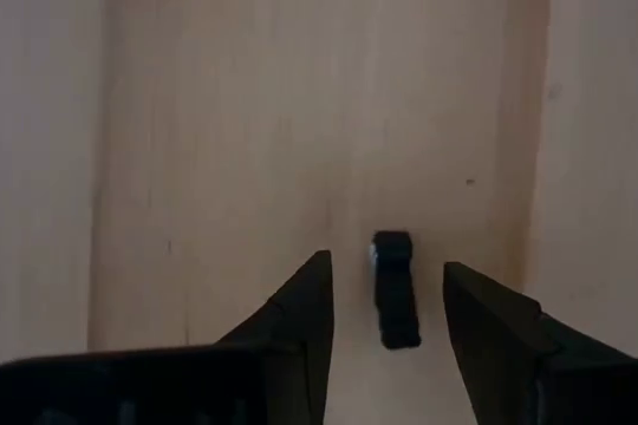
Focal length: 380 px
**How far am I from the small black trinket located at <395, 289>, measured at the fingertips? In centimetres, please.**
0.8 centimetres

